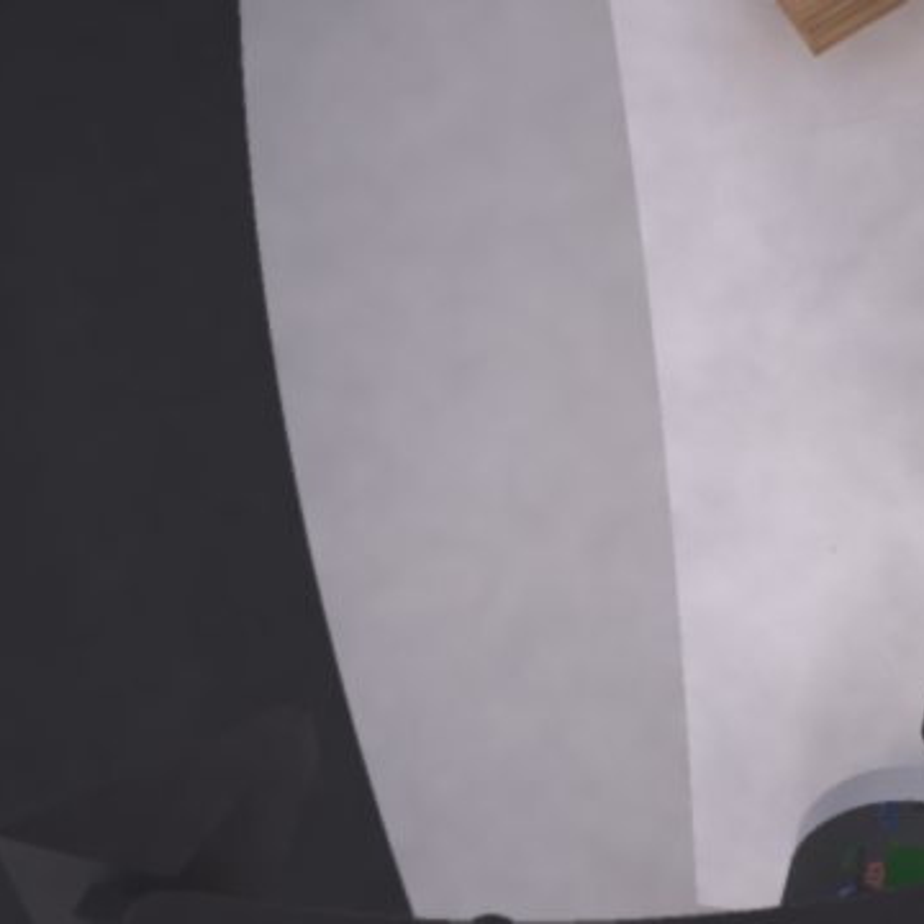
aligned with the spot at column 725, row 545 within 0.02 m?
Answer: nope
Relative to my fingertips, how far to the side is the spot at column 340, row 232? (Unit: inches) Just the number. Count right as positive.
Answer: -3.0
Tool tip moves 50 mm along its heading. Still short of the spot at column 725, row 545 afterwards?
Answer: yep
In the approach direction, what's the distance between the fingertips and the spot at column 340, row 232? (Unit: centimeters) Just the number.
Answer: 12.1
